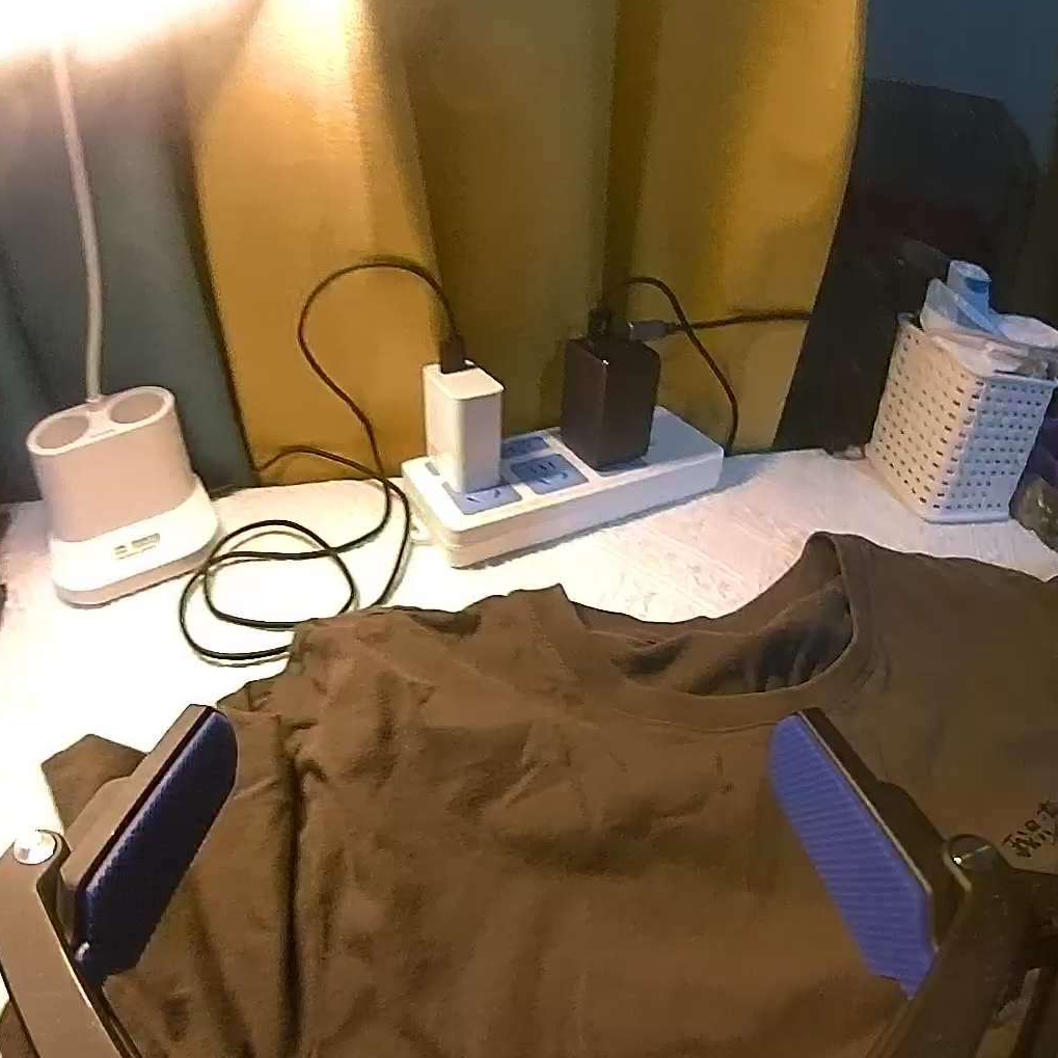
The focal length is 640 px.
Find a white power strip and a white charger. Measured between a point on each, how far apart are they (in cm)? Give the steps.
White power strip: pixel (552, 494), depth ≈ 33.4 cm
White charger: pixel (460, 400), depth ≈ 30.1 cm
Difference in the image plane ≈ 6.3 cm
Depth difference = 33.4 - 30.1 = 3.3 cm
Distance = √(difference in the image plane² + depth difference²) = √(6.3² + 3.3²) = 7.1 cm
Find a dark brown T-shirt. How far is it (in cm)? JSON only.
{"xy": [512, 920], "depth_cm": 18.0}
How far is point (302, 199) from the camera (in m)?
0.259
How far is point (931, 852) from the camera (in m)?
0.062
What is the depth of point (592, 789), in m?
0.209
